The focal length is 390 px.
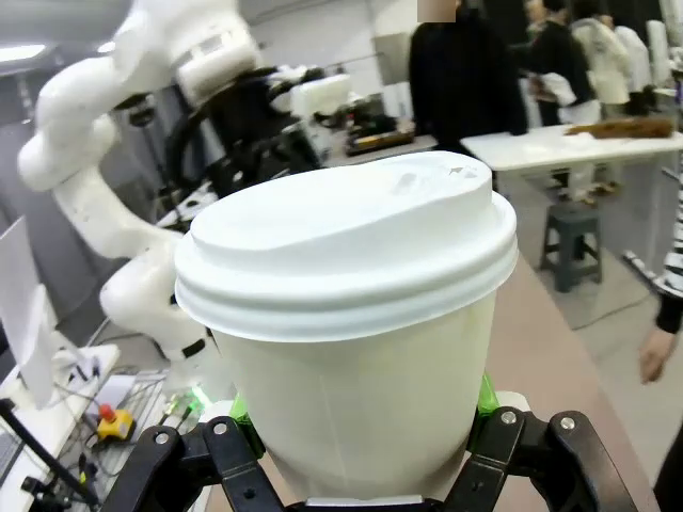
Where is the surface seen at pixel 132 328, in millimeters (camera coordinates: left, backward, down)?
(404, -673, 124)

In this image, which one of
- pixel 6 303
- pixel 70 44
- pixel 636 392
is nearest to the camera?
pixel 6 303

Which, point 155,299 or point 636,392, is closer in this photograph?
point 155,299

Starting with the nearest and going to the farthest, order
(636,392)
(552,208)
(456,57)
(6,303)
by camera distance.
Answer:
(6,303) → (636,392) → (456,57) → (552,208)

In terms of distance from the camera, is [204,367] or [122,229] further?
[204,367]

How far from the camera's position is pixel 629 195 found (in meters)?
2.85

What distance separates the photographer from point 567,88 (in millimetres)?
2308

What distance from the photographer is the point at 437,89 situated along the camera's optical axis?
1.83 m

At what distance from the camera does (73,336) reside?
2.96 meters

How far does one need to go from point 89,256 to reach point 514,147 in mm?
3939

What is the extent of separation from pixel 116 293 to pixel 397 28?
6274 millimetres

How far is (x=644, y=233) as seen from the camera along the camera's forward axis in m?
2.30

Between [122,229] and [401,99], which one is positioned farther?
[401,99]

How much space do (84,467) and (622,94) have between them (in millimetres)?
3760

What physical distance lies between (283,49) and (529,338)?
628.4 cm

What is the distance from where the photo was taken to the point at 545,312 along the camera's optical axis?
65.0 cm

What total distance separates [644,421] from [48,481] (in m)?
2.01

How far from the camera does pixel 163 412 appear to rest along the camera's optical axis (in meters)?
0.79

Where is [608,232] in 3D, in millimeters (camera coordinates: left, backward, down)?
(-2041, -2479, -244)

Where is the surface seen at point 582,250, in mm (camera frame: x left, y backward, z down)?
(-1520, -2137, -87)

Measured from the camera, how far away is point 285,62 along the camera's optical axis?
5.69 metres

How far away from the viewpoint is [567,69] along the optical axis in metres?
2.23

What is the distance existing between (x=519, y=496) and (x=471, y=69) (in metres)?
1.86
